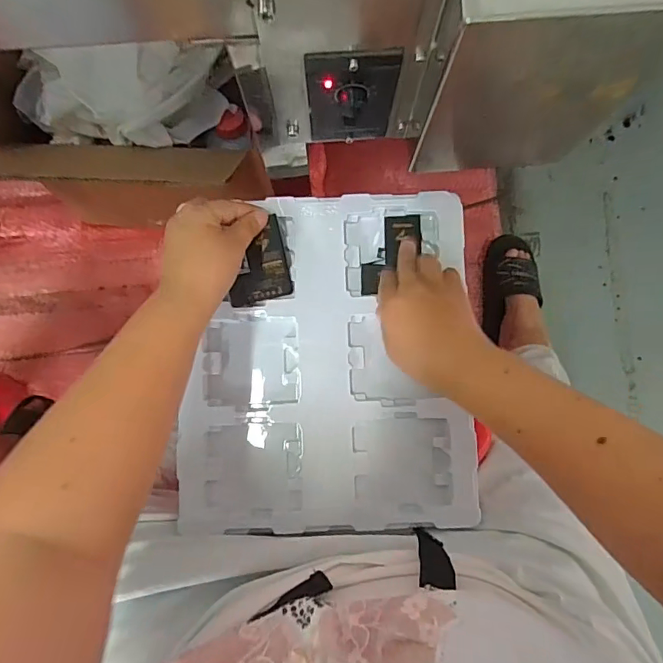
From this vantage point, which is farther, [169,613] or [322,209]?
[322,209]

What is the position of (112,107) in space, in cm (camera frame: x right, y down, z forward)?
(-29.6, -30.3, 64.3)

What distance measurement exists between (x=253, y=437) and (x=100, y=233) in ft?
2.147

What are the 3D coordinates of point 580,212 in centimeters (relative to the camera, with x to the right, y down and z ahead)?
(51.9, -24.8, 99.1)

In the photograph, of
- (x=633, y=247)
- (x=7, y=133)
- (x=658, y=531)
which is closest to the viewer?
(x=658, y=531)

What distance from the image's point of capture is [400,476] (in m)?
0.450

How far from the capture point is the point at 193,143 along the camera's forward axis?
68.6 cm

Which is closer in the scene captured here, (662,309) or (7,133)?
(7,133)

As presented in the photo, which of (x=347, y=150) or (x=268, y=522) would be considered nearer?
(x=268, y=522)

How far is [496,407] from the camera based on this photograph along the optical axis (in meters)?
0.322

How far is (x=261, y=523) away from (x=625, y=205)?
3.204 ft

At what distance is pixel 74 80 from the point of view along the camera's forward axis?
63.2cm

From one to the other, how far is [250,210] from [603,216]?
860mm

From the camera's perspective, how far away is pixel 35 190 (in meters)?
0.925

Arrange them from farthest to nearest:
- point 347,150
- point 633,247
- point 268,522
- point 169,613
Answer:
point 633,247 > point 347,150 > point 268,522 > point 169,613

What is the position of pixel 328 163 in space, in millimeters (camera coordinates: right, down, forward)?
(-7, -324, 916)

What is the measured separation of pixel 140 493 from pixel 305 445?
197 millimetres

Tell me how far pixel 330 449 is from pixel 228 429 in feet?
0.324

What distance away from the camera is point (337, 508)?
1.448 ft

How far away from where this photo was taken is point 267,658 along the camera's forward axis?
21.6cm

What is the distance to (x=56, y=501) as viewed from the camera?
230mm

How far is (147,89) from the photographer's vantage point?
2.080ft

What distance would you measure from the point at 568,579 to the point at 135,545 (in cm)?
37.0
